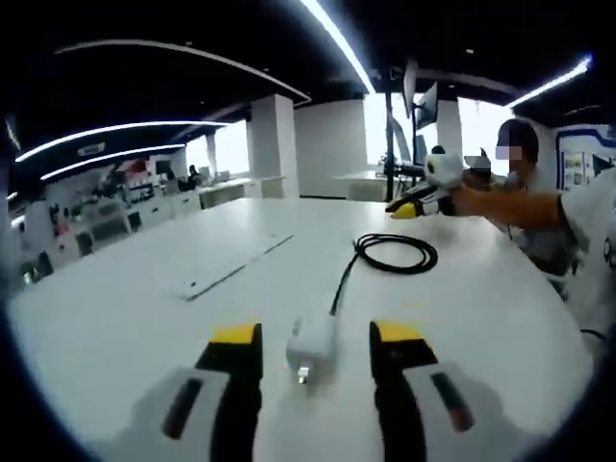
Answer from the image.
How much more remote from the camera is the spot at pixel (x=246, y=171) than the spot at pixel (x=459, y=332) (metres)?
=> Roughly 5.170 m farther from the camera.
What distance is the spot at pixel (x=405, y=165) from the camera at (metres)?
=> That's 0.774 m.
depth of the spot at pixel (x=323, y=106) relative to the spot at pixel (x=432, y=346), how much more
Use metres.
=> 4.620 m more distance.
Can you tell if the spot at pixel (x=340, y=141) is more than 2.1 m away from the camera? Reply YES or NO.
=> YES
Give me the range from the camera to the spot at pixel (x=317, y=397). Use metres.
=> I'd estimate 0.120 m.
